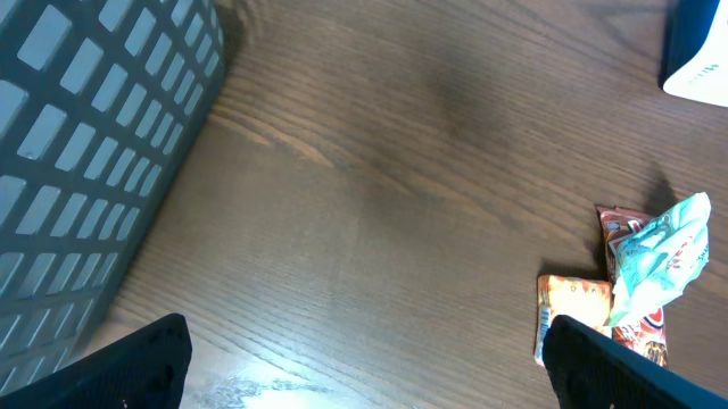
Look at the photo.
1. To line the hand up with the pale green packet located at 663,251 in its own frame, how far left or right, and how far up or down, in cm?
The gripper should go 23.6 cm to the right and 8.8 cm down.
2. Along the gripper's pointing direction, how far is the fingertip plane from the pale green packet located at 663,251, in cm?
About 17.4 cm.
